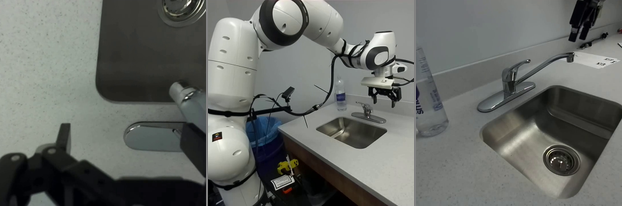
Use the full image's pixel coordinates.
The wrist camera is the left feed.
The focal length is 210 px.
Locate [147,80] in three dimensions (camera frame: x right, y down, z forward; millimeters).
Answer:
(101, -52, 493)

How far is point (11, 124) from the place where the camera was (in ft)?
1.100

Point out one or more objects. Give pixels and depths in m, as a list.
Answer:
- spout (196, 110): 0.197 m

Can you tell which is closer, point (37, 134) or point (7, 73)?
point (7, 73)

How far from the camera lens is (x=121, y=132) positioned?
385 millimetres

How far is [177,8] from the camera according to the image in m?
0.449

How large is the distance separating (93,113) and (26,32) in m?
0.163

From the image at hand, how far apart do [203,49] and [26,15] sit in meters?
0.397

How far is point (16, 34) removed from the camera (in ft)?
0.873

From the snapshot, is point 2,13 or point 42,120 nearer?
point 2,13

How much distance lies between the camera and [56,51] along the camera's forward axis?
28.7cm

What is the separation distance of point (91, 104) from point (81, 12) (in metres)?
0.139

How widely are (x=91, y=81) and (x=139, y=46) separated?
0.642 ft

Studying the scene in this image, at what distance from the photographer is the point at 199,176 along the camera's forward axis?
1.565 ft

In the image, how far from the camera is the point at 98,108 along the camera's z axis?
1.142ft

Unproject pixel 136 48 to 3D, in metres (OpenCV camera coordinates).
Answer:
(0.072, -0.118, 0.465)

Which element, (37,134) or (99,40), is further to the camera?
(37,134)

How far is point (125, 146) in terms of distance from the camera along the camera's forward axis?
0.405m
